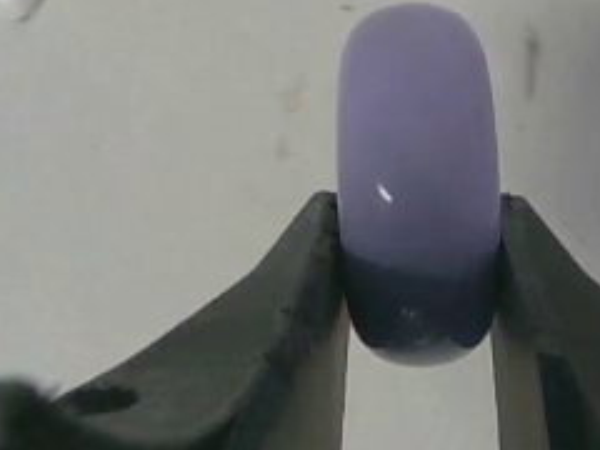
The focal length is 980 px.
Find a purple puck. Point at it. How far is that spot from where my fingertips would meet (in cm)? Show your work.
Where the fingertips would meet: at (424, 215), depth ~ 14.9 cm
Purple puck: at (416, 118), depth ~ 11.8 cm
Ahead = object depth - fingertip depth = 11.8 - 14.9 = -3.1 cm
Right of the fingertips ~ -0.1 cm
Down from the fingertips ~ -1.5 cm
Total distance = sqrt(ahead**2 + right**2 + down**2) = sqrt((-3.1)**2 + (-0.1)**2 + (-1.5)**2) = 3.4 cm
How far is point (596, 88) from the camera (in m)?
0.204
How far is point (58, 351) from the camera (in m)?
0.298
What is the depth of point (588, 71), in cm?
20.4
